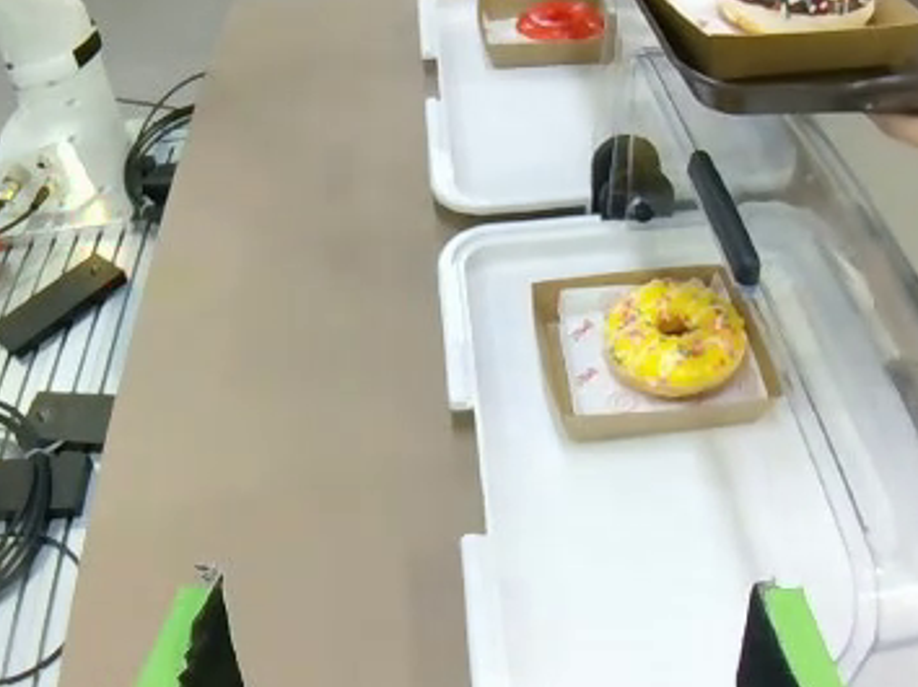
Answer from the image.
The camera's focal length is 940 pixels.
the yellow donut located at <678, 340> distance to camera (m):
0.600
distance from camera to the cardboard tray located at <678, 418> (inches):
22.7
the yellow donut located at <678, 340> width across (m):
0.093
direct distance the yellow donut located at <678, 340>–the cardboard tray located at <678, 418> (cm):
5.4
